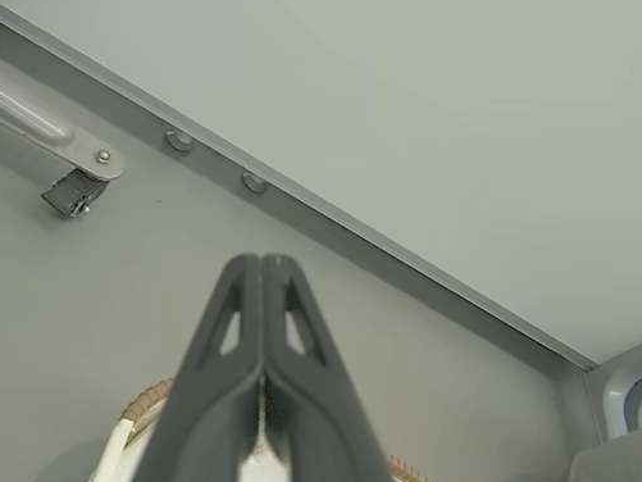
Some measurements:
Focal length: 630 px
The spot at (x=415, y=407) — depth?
approx. 755 mm
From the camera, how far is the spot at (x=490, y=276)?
approx. 808 mm
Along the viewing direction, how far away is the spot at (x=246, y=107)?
approx. 665 mm
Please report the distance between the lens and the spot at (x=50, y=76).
approx. 680 mm
